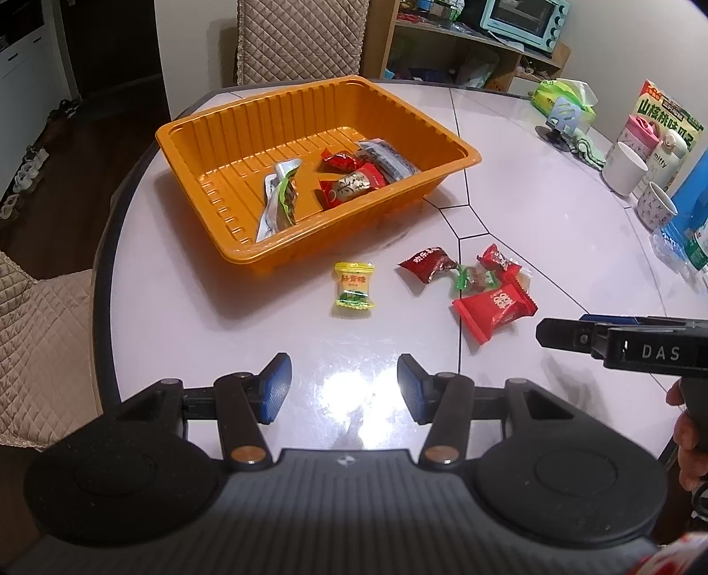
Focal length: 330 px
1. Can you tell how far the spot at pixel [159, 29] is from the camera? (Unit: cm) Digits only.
81.9
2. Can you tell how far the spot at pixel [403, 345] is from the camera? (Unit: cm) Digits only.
25.6
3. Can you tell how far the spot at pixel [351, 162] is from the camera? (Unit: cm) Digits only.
34.3
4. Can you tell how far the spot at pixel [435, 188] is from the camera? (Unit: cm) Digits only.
37.2
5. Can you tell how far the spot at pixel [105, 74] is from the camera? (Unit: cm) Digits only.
177.4
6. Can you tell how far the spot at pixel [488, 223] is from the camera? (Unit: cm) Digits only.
35.2
